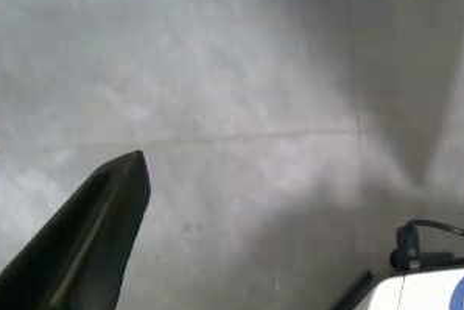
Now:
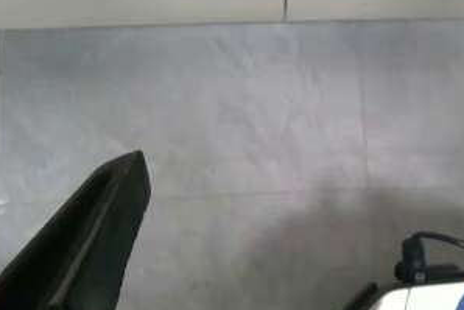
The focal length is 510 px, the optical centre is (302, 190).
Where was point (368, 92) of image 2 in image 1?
[357, 36]
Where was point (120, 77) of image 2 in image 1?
[109, 23]
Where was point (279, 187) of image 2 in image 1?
[269, 131]
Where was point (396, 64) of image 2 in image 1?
[384, 8]
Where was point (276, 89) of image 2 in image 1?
[265, 34]
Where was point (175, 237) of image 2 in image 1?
[166, 181]
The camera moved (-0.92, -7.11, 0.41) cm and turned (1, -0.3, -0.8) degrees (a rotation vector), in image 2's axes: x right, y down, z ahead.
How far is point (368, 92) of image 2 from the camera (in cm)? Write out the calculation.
Match in image 1: (357, 36)
Lens distortion: small
Without the rotation = (357, 36) rotated by (-1, 0.3, 0.8) degrees = (361, 46)
Shift in y = 46 - 92 = -46 px
Pixels from centre = 46 - 190 = -144 px
Depth = (focal length * move down - pixels from centre * move ahead) / shift = (510 * (-7.11) - (-144) * 0.41) / (-46) = (-3626.1 - (-59.04)) / (-46) = -3567.06 / (-46) = 77.5 cm
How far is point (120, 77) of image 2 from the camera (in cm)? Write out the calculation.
Match in image 1: (109, 23)
Lens distortion: small
Without the rotation = (109, 23) rotated by (-1, 0.3, 0.8) degrees = (115, 30)
Shift in y = 30 - 77 = -47 px
Pixels from centre = 30 - 190 = -160 px
Depth = (focal length * move down - pixels from centre * move ahead) / shift = (510 * (-7.11) - (-160) * 0.41) / (-47) = (-3626.1 - (-65.6)) / (-47) = -3560.5 / (-47) = 75.8 cm
